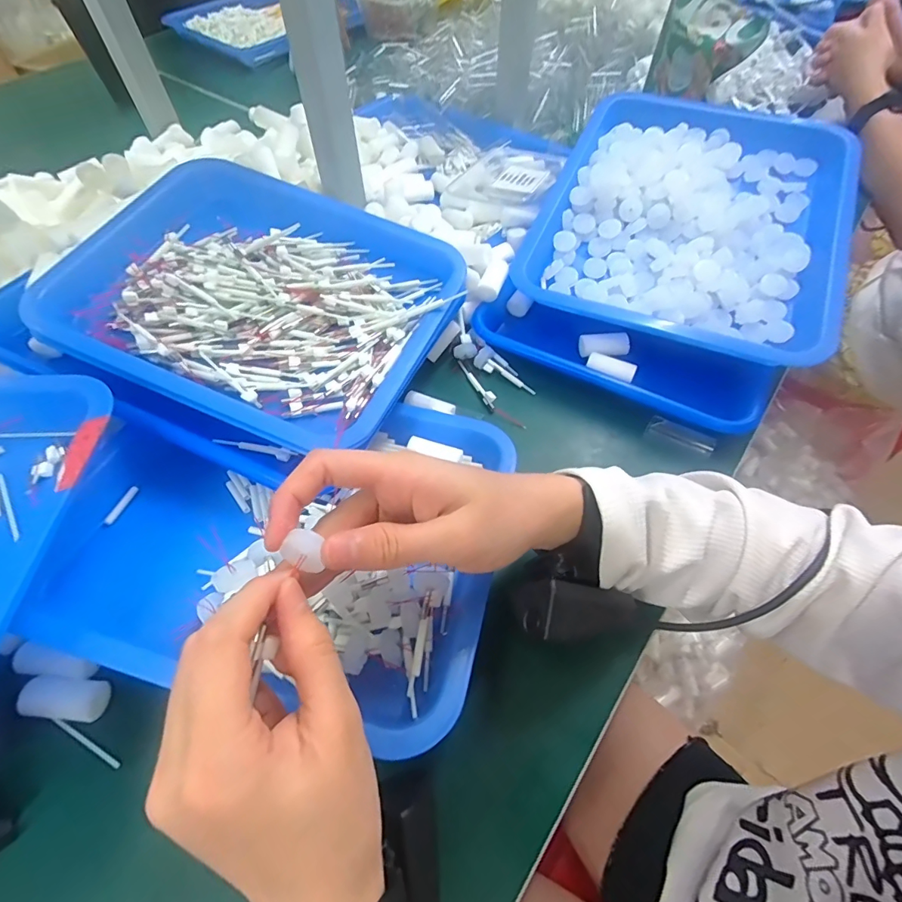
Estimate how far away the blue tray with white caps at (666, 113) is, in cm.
43.6
